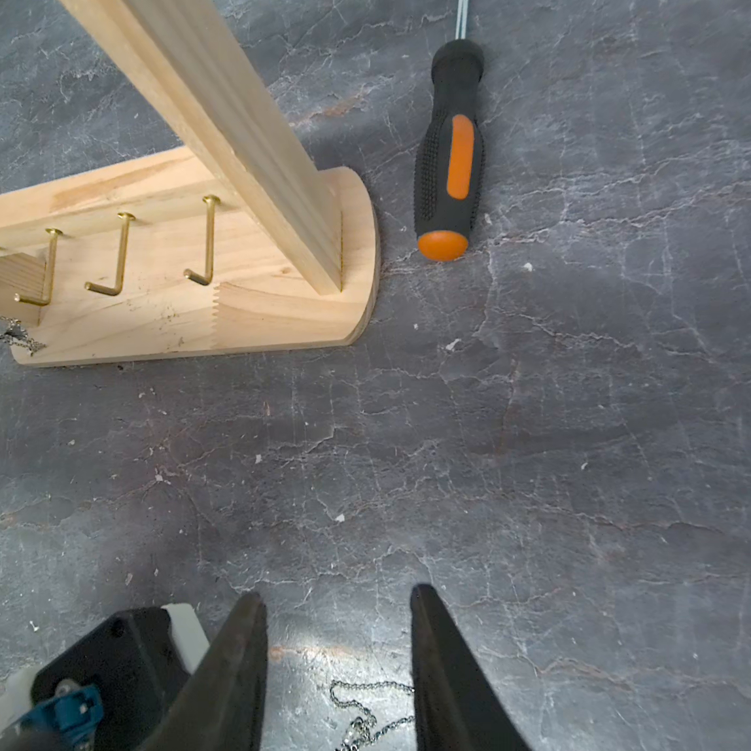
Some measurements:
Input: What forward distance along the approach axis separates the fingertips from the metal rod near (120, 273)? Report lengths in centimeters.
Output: Around 11.2 centimeters forward.
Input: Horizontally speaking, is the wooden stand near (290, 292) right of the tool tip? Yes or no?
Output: No.
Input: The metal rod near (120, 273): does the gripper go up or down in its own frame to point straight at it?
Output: Go up.
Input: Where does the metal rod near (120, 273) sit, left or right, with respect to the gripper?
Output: Should be left.
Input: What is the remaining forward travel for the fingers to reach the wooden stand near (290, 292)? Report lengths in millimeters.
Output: 165 millimeters or so.
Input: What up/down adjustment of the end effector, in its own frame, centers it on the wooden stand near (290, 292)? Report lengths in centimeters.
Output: Move the gripper 2.2 centimeters up.
